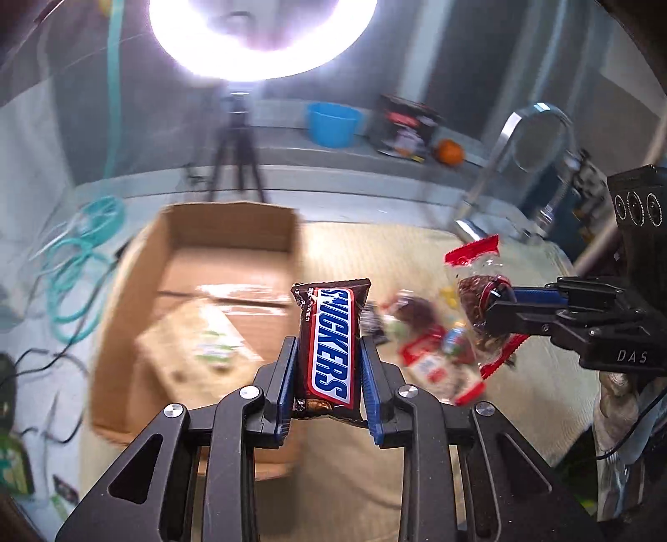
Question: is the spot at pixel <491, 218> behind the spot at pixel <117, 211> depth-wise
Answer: yes

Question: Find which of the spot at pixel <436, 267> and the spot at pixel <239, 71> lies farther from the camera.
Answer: the spot at pixel <436, 267>

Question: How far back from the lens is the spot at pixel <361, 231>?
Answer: roughly 38.7 cm

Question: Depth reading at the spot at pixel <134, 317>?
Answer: roughly 19.7 cm

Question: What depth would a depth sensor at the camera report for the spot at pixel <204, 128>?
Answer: roughly 35.6 cm

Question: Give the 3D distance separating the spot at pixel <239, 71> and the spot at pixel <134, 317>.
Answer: roughly 30.1 cm

